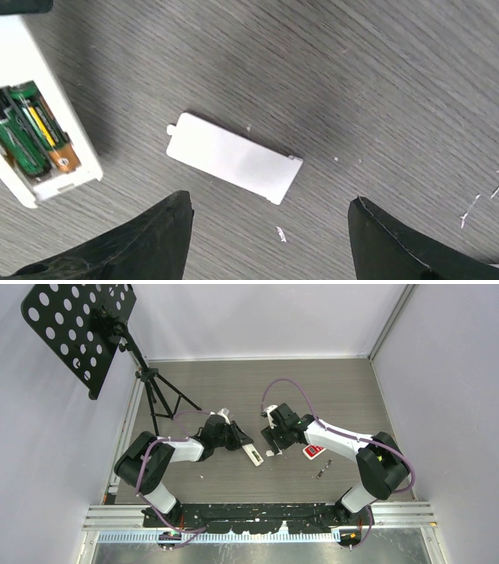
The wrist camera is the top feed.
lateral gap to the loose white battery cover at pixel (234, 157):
left 1.7 cm
